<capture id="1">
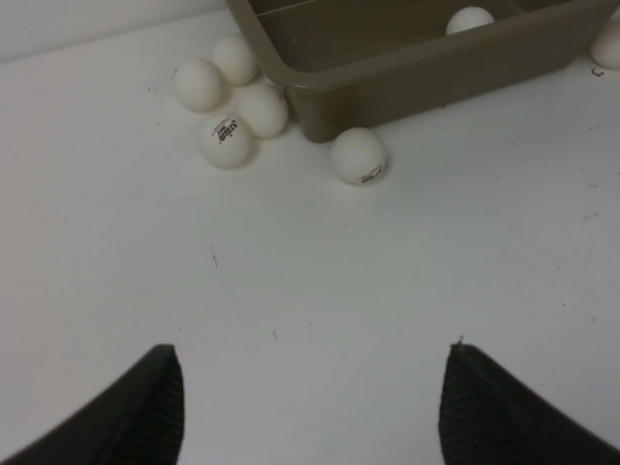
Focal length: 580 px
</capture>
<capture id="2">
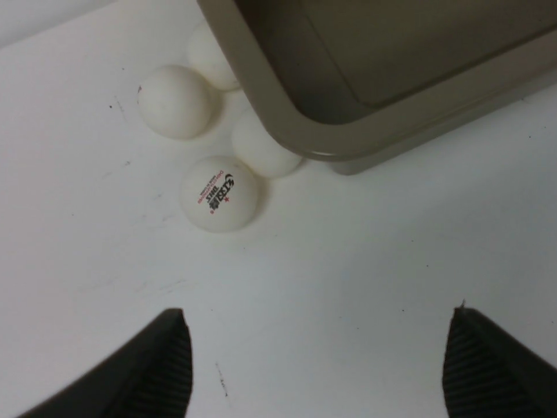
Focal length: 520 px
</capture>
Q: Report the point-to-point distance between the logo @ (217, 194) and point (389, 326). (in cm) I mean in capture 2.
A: 10.7
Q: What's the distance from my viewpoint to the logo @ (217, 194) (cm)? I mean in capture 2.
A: 25.8
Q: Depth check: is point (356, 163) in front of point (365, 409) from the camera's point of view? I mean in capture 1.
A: No.
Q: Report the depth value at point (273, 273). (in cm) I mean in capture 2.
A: 27.7
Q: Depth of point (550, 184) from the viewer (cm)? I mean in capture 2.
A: 28.0
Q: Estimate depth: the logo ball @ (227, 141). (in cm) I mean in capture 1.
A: 41.7
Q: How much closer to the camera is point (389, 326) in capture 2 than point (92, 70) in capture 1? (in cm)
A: 24.9
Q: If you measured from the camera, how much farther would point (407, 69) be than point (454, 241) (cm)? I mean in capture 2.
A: 4.5
